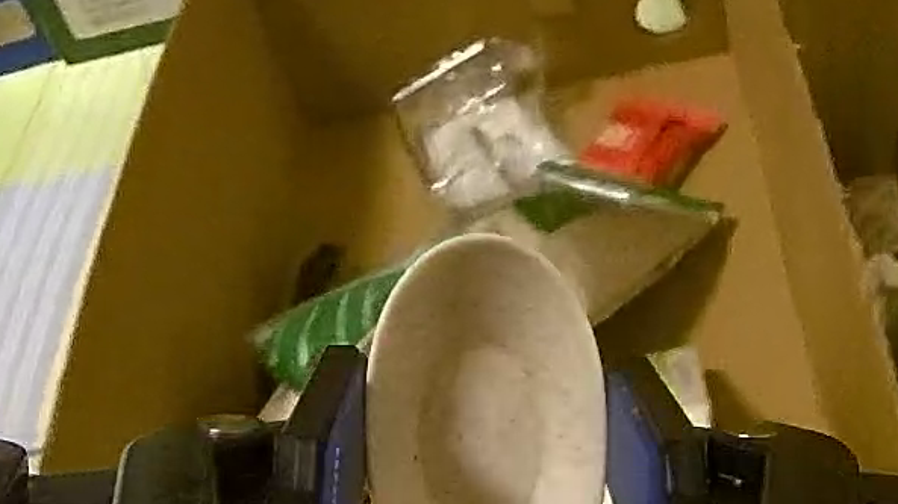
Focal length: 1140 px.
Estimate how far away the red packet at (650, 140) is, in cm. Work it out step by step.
Real size ~ 4.3 cm
Edges: (605, 125), (701, 157)
Apparent size = sqrt((701 - 605)**2 + (157 - 125)**2) = 101 px
Distance from the camera = focal length * real size / apparent size = 1140 * 4.3 / 101 = 48.5 cm
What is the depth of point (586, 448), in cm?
14.4
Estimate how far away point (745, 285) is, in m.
0.428
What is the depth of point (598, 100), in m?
0.523
